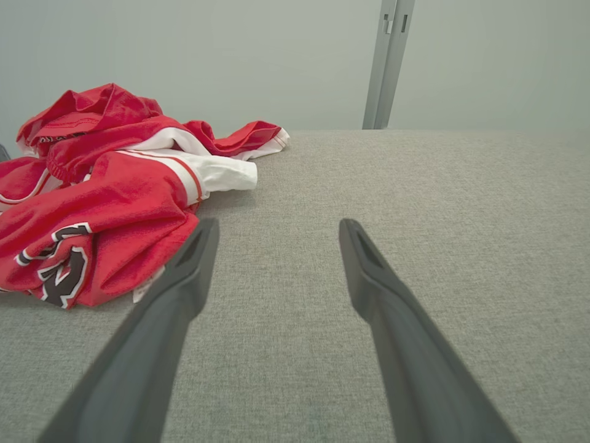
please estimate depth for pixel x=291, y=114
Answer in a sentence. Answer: Seen from the camera, pixel x=291, y=114 lies at a depth of 75.9 cm.
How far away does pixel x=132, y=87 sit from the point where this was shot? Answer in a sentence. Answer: Seen from the camera, pixel x=132, y=87 lies at a depth of 67.3 cm.
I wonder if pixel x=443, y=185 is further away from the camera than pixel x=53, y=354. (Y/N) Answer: Y
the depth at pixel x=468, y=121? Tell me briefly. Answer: The range from the camera to pixel x=468, y=121 is 82.6 cm.
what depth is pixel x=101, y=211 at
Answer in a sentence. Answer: As far as I can tell, pixel x=101, y=211 is 19.5 cm from the camera.
